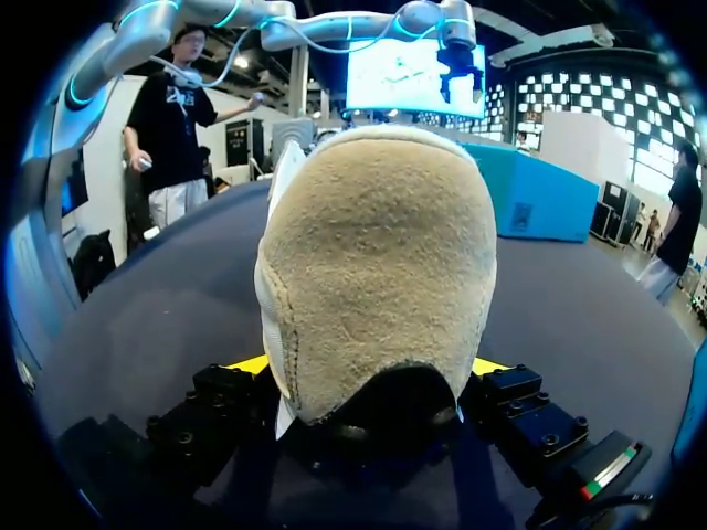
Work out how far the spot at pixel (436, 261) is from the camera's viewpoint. Around 58 mm.
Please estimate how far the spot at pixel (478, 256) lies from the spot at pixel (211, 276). Around 245 mm.
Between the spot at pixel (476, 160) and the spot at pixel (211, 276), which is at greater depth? The spot at pixel (476, 160).
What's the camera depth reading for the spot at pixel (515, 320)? Around 165 mm.
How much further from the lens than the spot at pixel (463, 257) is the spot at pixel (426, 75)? Around 1111 mm.
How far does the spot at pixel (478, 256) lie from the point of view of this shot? Around 62 mm.
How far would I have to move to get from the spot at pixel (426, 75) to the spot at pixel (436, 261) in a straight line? Around 1817 mm.
